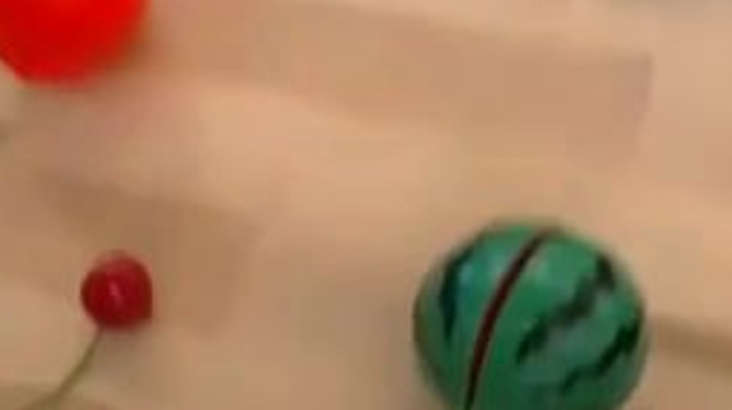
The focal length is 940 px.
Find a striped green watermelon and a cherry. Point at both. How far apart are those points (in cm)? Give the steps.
Striped green watermelon: pixel (526, 331), depth ≈ 23.5 cm
Cherry: pixel (113, 291), depth ≈ 29.6 cm
Gap across the image ≈ 11.6 cm
Depth gap = 29.6 - 23.5 = 6.1 cm
Straight-line distance = sqrt(gap across the image^2 + depth gap^2) = sqrt(11.6^2 + 6.1^2) = 13.1 cm
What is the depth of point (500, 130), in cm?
30.9
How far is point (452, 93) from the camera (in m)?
0.315
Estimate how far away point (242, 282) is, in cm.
30.8
